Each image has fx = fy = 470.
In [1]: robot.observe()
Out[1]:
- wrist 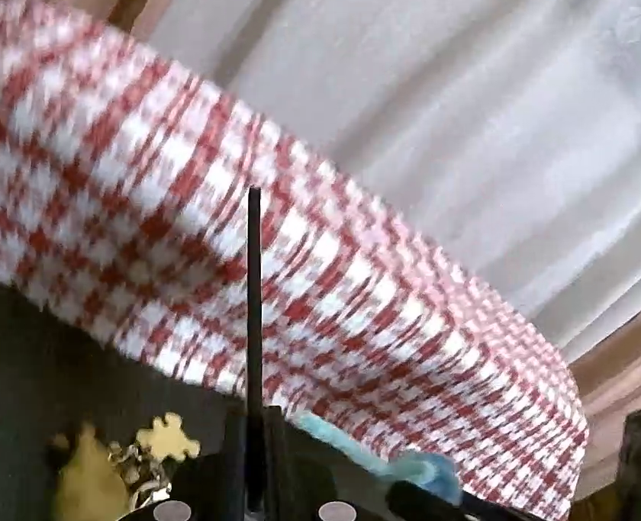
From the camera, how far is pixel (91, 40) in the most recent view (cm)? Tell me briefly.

Depth: 20.0 centimeters.

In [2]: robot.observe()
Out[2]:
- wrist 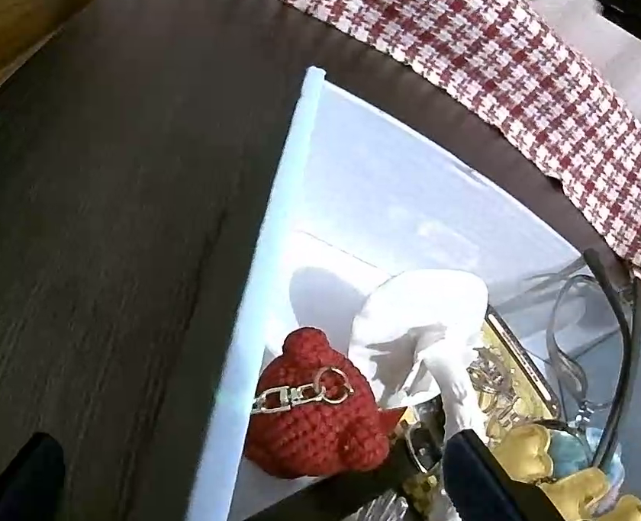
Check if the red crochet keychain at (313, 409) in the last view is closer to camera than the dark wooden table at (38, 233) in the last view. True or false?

True

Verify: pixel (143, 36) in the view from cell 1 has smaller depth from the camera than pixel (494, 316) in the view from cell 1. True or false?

False

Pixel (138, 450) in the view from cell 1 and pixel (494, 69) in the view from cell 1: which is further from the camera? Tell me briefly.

Pixel (494, 69) in the view from cell 1 is more distant.

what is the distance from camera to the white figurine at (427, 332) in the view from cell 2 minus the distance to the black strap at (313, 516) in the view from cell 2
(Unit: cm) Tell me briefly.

Around 3.5 centimeters deeper.

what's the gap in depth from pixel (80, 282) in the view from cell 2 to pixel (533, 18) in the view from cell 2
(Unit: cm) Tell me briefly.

Something like 24.2 centimeters.

